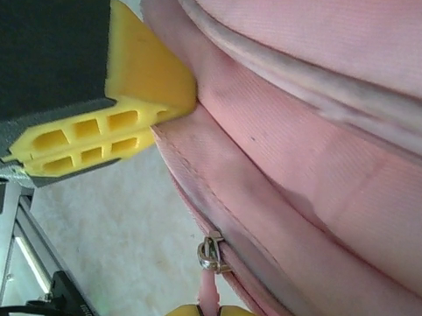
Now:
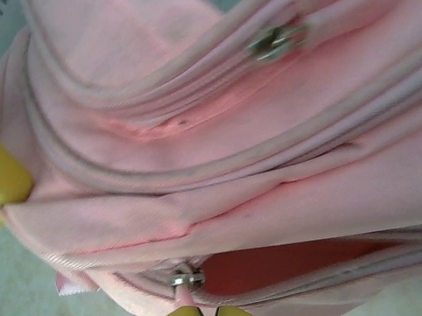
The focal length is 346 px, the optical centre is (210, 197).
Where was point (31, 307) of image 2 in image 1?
[125, 250]
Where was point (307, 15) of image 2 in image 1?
out of view
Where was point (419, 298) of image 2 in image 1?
out of view
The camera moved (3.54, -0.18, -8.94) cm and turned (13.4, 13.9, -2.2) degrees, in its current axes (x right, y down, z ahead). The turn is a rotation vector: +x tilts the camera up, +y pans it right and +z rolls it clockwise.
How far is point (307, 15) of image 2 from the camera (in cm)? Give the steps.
In image 1: out of view, so can't triangulate
Estimated depth ≈ 8.9 cm
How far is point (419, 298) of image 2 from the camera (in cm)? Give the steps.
In image 1: out of view, so can't triangulate
Estimated depth ≈ 18.8 cm
